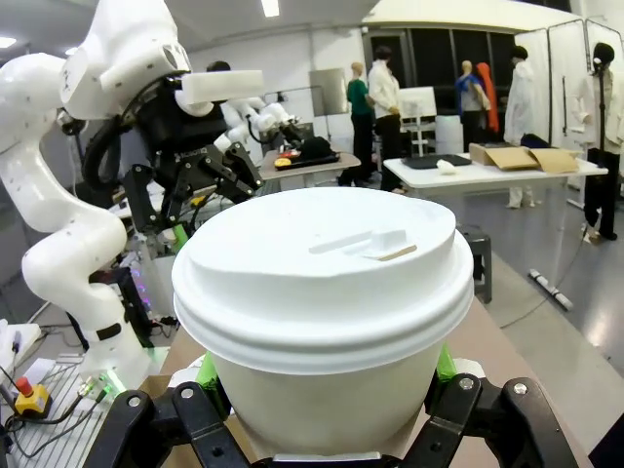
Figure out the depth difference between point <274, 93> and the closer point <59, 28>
9.4 ft
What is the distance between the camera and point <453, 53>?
18.3 ft
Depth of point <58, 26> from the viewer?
9.2 ft
